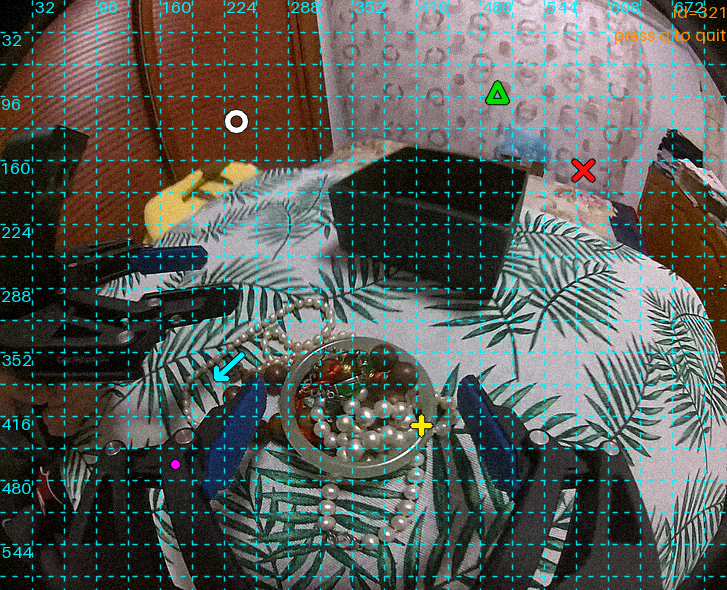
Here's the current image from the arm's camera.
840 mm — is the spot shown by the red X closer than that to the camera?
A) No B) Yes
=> A
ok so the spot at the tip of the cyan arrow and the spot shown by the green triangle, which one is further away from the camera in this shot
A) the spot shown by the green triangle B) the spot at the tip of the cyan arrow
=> A
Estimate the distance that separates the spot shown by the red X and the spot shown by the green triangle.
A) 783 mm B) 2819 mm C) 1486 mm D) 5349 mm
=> A
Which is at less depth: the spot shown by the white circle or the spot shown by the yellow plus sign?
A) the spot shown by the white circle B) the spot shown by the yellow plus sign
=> B
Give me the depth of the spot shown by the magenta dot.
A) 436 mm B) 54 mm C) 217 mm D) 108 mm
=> B
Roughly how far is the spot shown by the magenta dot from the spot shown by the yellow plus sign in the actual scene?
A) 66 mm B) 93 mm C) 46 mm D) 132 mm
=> B
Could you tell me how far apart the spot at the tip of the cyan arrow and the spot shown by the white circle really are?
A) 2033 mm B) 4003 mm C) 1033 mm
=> C
